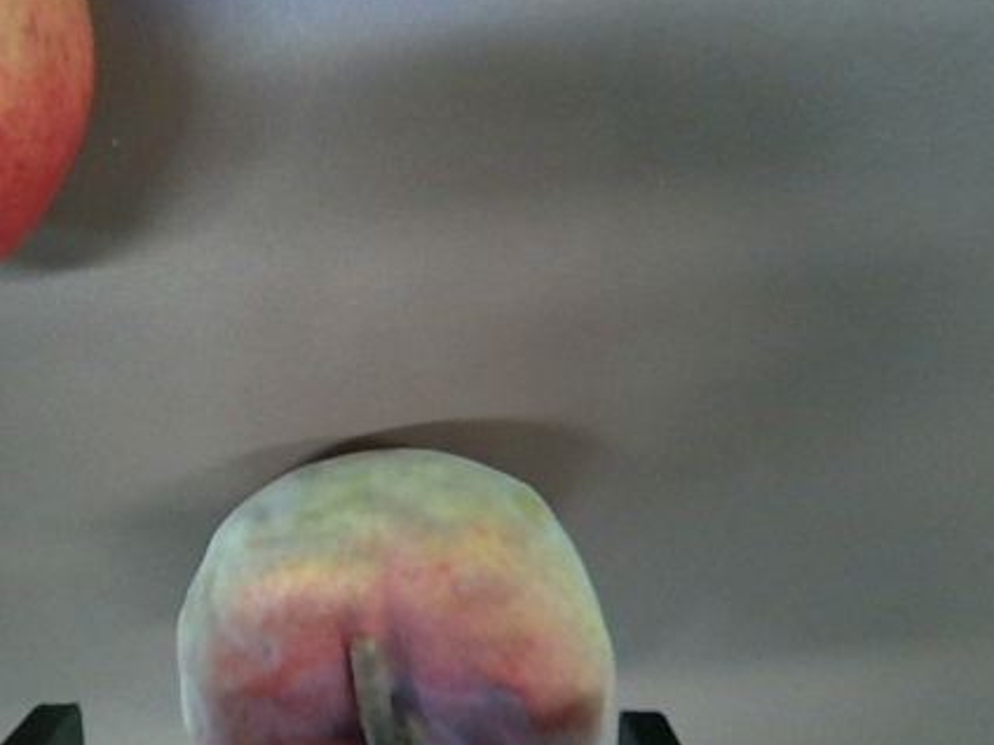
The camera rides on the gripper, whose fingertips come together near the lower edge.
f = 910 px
Relative move from jaws to the peach at 395,645?
Answer: right: 0.007 m, up: 0.026 m and back: 0.023 m
